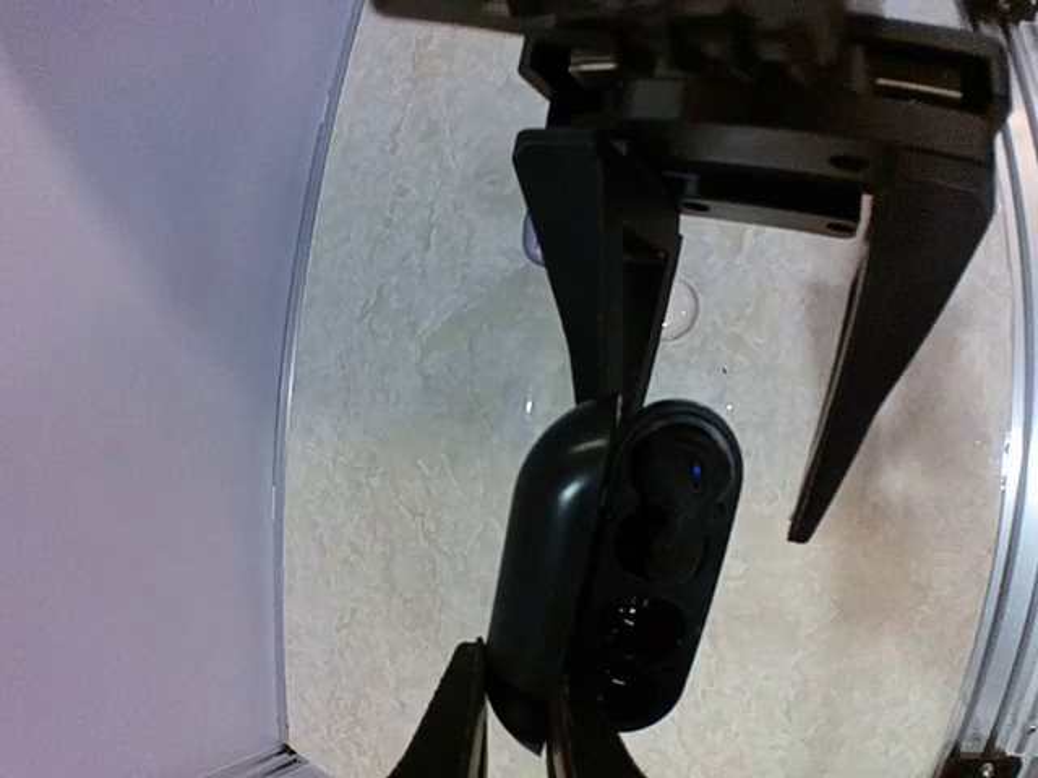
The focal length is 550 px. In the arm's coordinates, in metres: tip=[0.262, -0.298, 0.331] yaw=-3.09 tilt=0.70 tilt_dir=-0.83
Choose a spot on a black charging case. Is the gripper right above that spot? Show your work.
Black charging case: pixel (625, 568)
Spot straight below the gripper: (517, 667)
Gap right in the image: about 0.018 m
Gap up in the image: about 0.019 m
Image right, in the arm's axes = (cos(yaw), sin(yaw)) = (cos(-3.09), sin(-3.09)) = (-0.999, -0.052)
Image up, in the arm's axes = (-sin(yaw), cos(yaw)) = (0.052, -0.999)
Move = gap right * image right + gap up * image up = 0.018 * (-0.999, -0.052) + 0.019 * (0.052, -0.999) = (-0.017, -0.020) m
Goal = tip + move = (0.262, -0.298) + (-0.017, -0.020) = (0.245, -0.318) m
Distance to move = sqrt((-0.017)^2 + (-0.020)^2) = 0.026 m
Lined up (within 0.02 m)? 0.026 >= 0.02, so no
